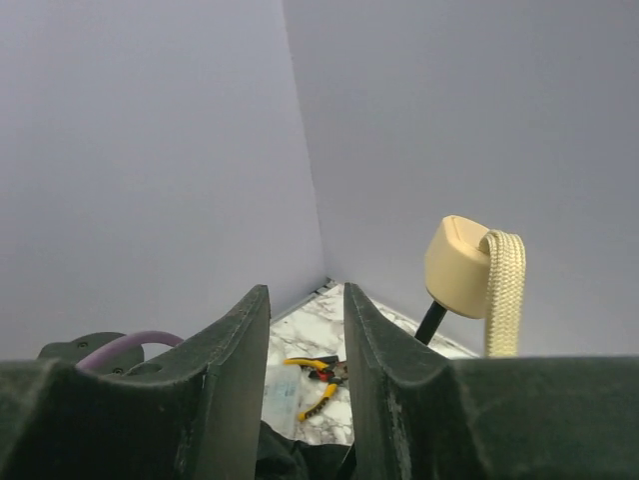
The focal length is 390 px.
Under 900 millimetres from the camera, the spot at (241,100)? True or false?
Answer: True
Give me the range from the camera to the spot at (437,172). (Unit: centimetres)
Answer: Around 63.2 centimetres
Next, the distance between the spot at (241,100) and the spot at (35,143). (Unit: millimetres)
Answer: Around 334 millimetres
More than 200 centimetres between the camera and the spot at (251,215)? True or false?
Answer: False
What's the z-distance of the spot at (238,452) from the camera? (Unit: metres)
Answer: Around 0.088 metres
